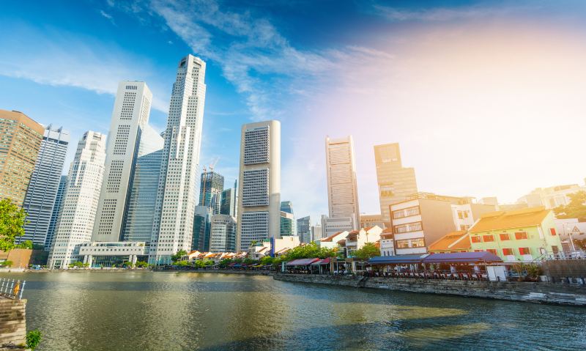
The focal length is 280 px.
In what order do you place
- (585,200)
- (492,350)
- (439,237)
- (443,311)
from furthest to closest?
(439,237), (585,200), (443,311), (492,350)

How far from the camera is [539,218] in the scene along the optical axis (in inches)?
2004

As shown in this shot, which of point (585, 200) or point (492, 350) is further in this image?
point (585, 200)

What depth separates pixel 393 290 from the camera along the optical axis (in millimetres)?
57656

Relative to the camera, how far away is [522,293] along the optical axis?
129ft

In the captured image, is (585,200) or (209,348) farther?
(585,200)

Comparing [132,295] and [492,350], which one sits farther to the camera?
[132,295]

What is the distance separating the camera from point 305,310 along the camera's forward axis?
38.8m

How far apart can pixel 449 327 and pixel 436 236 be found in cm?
4964

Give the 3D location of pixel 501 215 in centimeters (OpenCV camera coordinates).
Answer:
(4505, 855, 6031)

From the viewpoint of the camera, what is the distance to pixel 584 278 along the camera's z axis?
3578cm

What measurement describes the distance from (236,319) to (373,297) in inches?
1032

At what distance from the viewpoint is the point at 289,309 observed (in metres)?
39.7

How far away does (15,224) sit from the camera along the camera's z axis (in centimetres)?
3566

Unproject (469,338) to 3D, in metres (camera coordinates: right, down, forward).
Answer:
(15.09, 14.00, 23.91)

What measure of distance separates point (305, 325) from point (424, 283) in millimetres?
33011

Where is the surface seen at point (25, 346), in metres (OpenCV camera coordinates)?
(-18.14, 11.56, 18.91)

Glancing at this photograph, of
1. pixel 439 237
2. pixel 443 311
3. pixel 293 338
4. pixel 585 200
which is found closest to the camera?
pixel 293 338

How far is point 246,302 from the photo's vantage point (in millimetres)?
46156

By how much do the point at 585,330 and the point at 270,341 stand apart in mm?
27951

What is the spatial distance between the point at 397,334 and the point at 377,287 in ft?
127

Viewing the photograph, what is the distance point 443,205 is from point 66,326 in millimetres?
80949

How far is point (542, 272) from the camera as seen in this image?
40.9m
